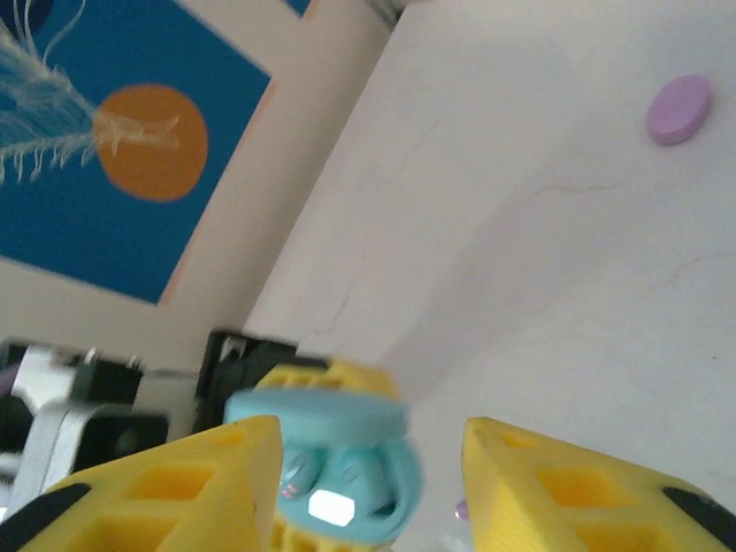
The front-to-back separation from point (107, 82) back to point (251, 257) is 208 millimeters.
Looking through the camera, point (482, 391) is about 449 millimeters away.
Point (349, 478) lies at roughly 145 millimeters from the camera.
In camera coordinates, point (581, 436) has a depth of 378 millimeters.
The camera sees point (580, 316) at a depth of 413 millimeters.
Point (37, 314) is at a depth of 613 millimeters.
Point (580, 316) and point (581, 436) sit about 105 millimeters from each other.
